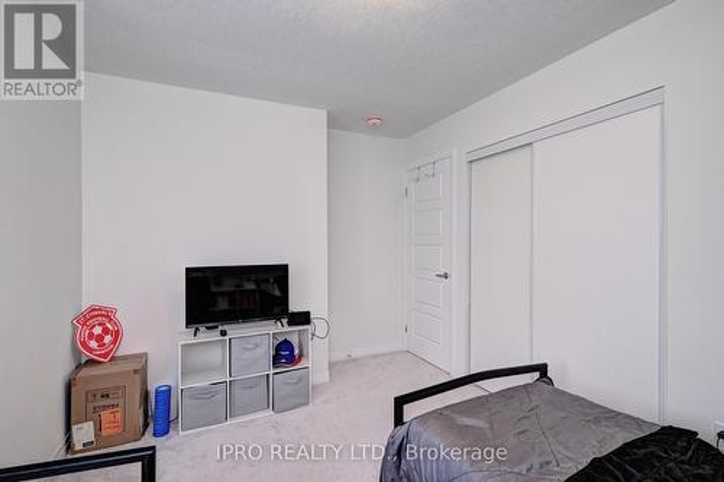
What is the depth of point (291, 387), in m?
2.701
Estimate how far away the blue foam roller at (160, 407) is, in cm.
233.1
